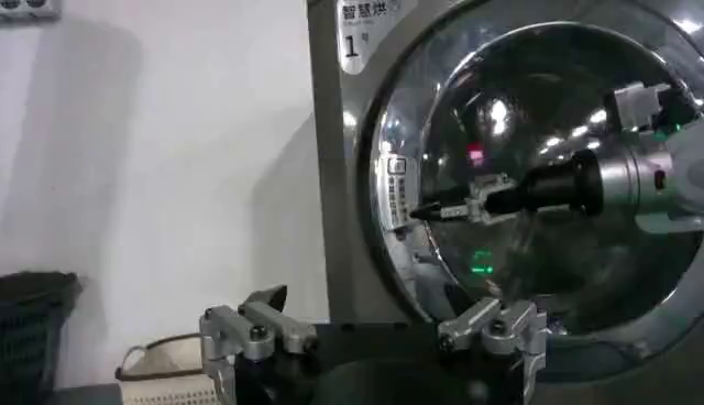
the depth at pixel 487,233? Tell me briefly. Somewhere near 523 millimetres.
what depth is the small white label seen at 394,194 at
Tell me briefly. The camera is 496 millimetres from the small white label seen at 394,194.
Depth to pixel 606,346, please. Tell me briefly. About 493 millimetres.
